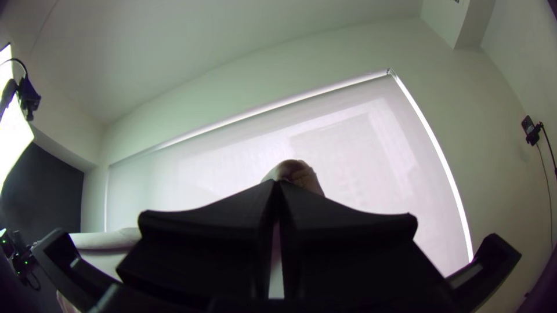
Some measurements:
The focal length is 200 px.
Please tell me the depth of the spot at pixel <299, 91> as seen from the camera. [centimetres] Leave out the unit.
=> 84.5
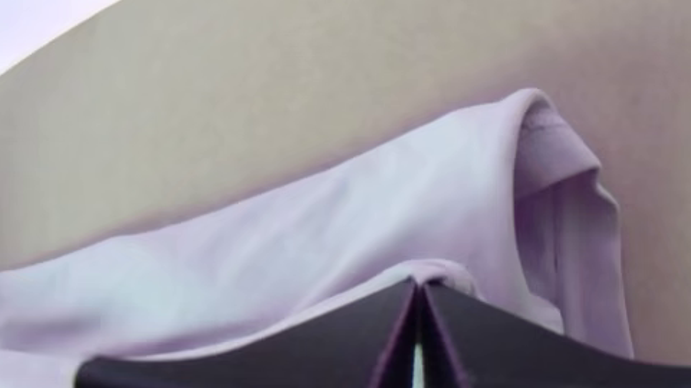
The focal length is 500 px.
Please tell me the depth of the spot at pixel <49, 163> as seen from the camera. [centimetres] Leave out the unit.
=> 33.8
